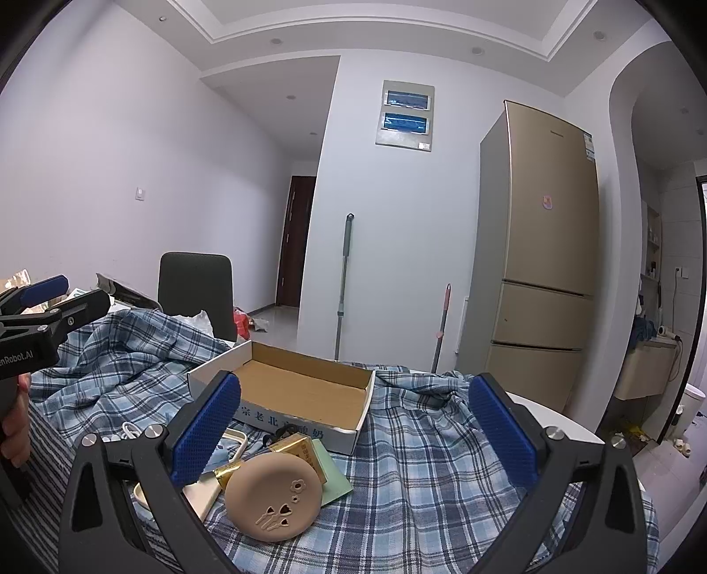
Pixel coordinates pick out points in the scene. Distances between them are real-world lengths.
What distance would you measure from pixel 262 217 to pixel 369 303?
8.555ft

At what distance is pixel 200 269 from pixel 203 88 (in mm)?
1927

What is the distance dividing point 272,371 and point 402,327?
3.690ft

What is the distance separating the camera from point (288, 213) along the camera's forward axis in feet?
13.848

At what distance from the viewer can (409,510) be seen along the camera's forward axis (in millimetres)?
187

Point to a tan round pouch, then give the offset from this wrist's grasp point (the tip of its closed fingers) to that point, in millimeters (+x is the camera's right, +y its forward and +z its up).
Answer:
(274, 496), offset (-59, 25, -113)

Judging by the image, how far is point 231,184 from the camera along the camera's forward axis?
8.495 ft

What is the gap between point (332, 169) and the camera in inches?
57.83

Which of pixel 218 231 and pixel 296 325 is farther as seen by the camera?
pixel 296 325

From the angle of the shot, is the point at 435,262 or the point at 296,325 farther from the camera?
the point at 296,325

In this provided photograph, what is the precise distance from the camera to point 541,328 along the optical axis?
3.047 ft

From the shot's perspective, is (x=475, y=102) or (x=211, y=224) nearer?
(x=475, y=102)

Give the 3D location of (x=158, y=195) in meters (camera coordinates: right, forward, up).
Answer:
(-1.486, 1.586, 0.763)

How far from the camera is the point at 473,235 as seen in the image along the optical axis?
55.08 inches

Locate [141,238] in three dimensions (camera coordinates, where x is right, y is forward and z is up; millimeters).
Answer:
(-1545, 1511, 412)

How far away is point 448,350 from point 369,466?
1338 millimetres

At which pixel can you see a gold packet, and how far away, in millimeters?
[296, 446], 196 millimeters

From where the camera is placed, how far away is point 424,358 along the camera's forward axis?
1501 millimetres

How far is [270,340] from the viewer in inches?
109.54

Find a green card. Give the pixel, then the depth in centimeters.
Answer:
[337,481], 22.0 centimeters
